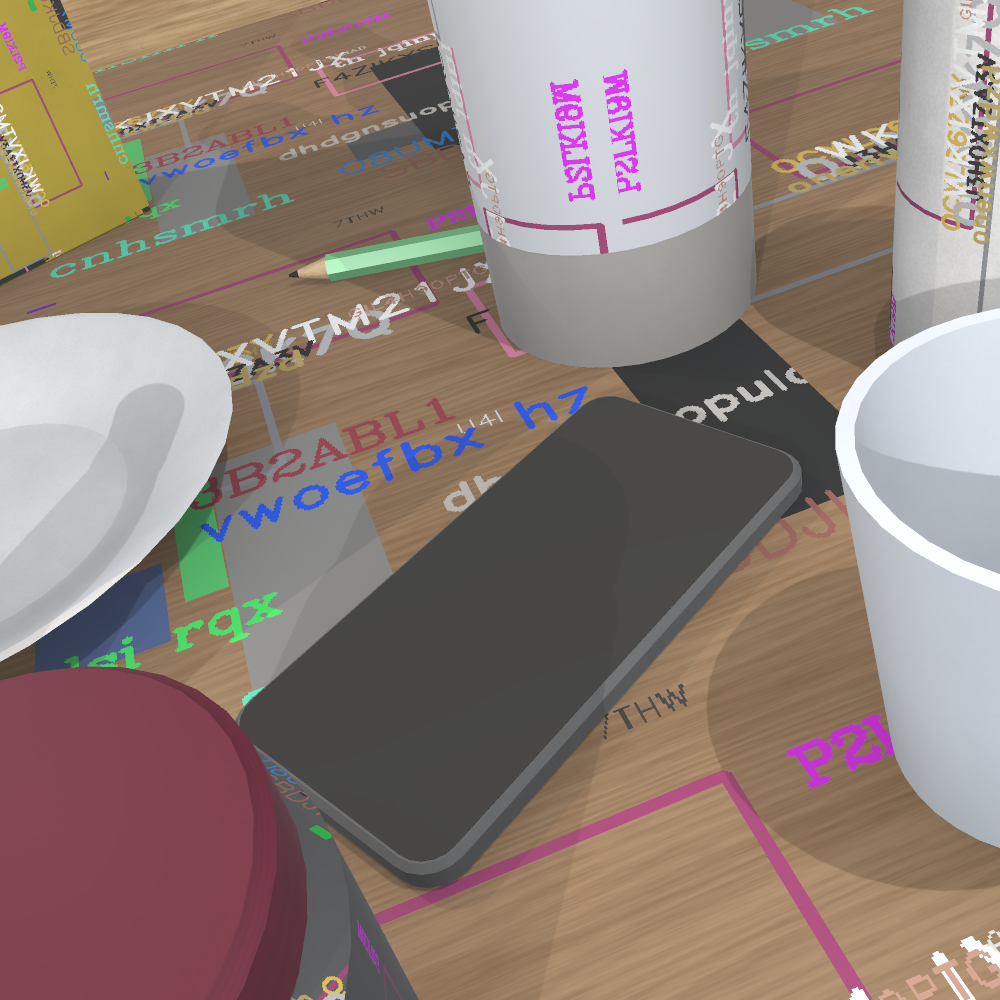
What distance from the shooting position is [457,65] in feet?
0.997

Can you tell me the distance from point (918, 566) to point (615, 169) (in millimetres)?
176

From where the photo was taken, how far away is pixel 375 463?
0.332 meters

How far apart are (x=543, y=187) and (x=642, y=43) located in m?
0.047

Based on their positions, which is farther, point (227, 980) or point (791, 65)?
point (791, 65)

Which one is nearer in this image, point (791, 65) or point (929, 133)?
point (929, 133)

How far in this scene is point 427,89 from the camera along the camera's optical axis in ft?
1.844

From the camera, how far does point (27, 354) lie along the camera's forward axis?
1.288 feet

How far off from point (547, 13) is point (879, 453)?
0.150 meters

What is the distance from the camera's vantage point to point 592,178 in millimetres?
304

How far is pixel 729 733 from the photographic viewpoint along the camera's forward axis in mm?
235

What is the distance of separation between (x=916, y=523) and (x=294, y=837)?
0.451ft

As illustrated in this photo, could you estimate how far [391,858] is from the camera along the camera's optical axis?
8.65 inches

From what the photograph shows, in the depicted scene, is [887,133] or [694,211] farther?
[887,133]

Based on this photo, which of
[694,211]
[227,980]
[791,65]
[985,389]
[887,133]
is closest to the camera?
[227,980]

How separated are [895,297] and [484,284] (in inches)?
5.96

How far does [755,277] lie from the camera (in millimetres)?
362

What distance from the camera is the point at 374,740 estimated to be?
0.242m

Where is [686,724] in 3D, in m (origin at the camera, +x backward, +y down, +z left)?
(-0.239, 0.049, -0.041)

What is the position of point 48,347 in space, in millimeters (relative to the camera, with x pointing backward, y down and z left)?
(-392, -54, 161)

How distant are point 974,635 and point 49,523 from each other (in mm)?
269

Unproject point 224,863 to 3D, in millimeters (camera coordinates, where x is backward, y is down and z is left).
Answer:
(-119, 39, 30)

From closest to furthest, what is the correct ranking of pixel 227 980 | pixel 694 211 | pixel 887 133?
pixel 227 980 < pixel 694 211 < pixel 887 133
